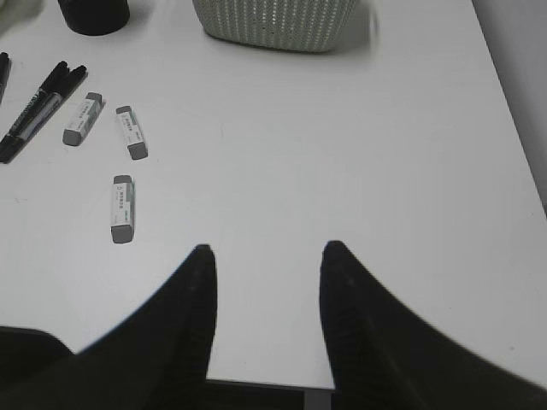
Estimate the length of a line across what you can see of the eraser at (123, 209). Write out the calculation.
Physical span ~ 1.8 cm
Opposite edges: (111, 209), (134, 209)
Span in the image = 134 - 111 = 23 px
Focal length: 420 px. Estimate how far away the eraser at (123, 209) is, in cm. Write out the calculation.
Depth = focal length * physical span / span in the image = 420 * 1.8 / 23 = 32.9 cm
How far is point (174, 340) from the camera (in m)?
0.073
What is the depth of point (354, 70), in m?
0.482
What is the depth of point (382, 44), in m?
0.509
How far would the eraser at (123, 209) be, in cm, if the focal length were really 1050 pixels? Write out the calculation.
Depth = focal length * physical span / span in the image = 1050 * 1.8 / 23 = 82.2 cm
